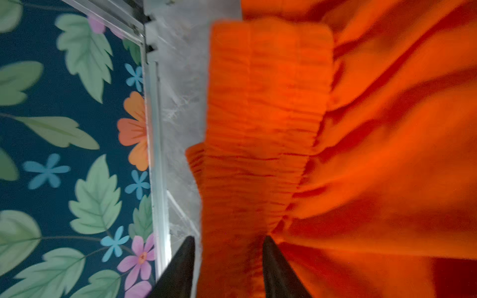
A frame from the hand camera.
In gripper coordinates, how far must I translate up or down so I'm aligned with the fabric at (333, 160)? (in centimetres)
For the arm to point straight at the fabric at (333, 160), its up/down shift in the gripper's own frame is 4.2 centimetres up.
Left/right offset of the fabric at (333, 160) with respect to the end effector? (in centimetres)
Roughly 5.9 centimetres to the right for the fabric at (333, 160).
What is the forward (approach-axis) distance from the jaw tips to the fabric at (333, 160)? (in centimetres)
1.8 centimetres along the approach axis.
